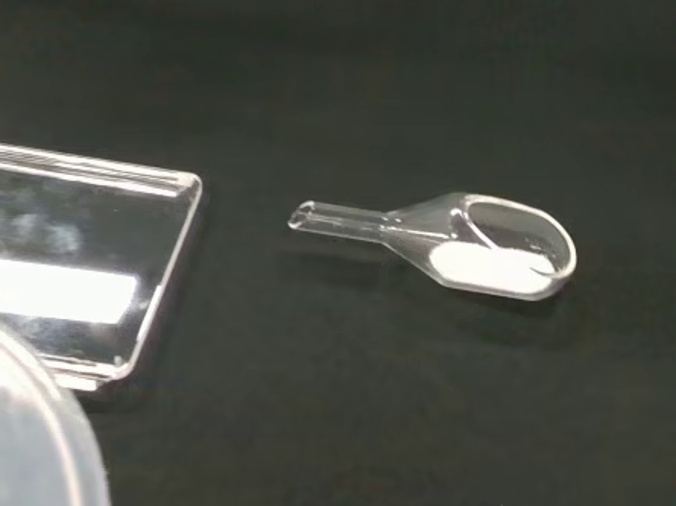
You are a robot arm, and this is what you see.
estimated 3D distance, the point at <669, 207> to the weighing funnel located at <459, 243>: 11 cm
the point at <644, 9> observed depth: 48 cm
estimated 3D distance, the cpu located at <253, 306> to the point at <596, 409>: Not in the image
